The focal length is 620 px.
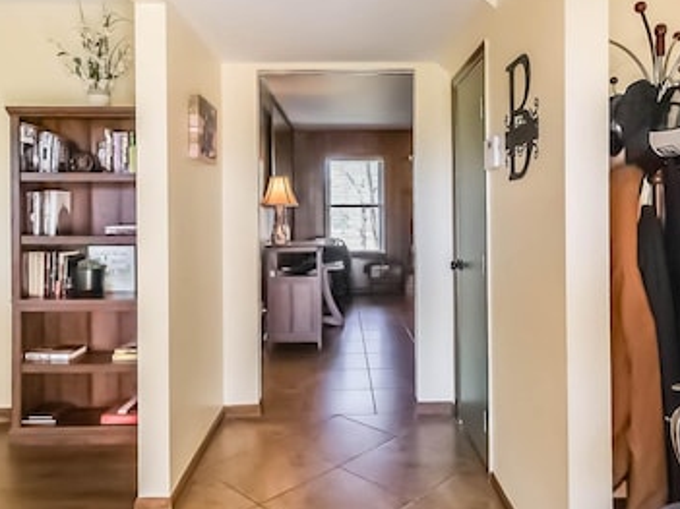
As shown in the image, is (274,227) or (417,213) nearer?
(417,213)

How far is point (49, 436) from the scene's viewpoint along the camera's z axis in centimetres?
336

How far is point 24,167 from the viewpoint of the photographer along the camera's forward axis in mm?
3259

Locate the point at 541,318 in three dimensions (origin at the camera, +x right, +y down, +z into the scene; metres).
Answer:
(0.66, 0.21, 2.07)

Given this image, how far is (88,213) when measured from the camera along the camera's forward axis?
355 centimetres

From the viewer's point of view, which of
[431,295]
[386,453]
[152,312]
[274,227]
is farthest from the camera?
[274,227]

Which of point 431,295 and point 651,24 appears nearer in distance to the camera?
point 651,24

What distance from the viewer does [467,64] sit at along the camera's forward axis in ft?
10.4

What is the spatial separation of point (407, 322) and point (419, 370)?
2.98m

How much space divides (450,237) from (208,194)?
1.46 metres

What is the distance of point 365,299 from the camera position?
8587mm

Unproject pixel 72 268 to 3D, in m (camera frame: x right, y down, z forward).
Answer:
(-1.45, 0.07, 3.41)

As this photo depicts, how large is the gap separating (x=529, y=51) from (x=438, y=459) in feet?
6.65

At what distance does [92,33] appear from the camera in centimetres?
346

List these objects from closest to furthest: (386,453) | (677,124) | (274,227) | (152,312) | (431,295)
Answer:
(677,124) → (152,312) → (386,453) → (431,295) → (274,227)

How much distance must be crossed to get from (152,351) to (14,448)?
1306 millimetres

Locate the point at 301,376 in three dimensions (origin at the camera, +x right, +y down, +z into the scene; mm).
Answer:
(-290, 908, 4766)

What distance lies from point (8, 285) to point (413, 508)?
2.51m

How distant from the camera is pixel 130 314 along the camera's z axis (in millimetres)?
3569

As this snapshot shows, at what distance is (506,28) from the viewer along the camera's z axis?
239 centimetres

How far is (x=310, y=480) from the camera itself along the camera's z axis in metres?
2.94

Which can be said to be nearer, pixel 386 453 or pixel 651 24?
pixel 651 24

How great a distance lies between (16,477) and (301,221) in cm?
628
